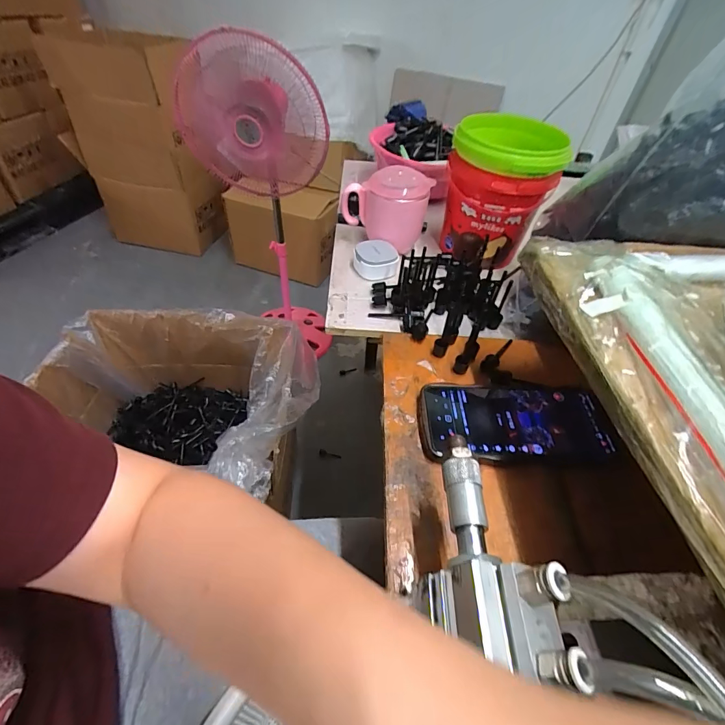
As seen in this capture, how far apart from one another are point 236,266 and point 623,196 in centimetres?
167.3

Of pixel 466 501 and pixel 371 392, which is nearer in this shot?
pixel 466 501

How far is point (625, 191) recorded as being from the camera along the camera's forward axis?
1.054ft

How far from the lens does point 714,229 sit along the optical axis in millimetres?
316

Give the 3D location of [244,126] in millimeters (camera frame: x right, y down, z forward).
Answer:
(-257, -514, 847)

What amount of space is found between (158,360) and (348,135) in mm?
1059

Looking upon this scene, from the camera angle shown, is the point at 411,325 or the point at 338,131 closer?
the point at 411,325

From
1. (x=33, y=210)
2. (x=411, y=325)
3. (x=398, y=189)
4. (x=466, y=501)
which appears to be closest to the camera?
(x=466, y=501)

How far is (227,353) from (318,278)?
2.568 feet

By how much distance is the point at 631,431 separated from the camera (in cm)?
20.2

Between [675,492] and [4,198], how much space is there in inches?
96.54

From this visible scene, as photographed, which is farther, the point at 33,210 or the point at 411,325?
the point at 33,210

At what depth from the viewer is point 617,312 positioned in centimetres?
24.8

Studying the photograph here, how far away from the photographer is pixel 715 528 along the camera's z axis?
0.527 ft

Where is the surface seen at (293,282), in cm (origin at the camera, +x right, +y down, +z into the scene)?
(-29.4, -34.4, 166.9)

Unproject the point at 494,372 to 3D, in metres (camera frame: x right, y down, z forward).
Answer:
(0.132, 0.010, 0.390)

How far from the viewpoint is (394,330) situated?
1.446 feet

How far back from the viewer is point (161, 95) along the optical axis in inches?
50.33

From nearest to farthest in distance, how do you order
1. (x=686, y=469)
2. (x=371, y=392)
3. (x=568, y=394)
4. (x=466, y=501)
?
(x=686, y=469) < (x=466, y=501) < (x=568, y=394) < (x=371, y=392)

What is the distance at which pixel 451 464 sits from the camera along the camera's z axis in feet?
0.808

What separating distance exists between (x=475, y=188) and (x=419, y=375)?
23.7 cm

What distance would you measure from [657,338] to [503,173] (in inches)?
11.35

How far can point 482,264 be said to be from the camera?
0.516 meters
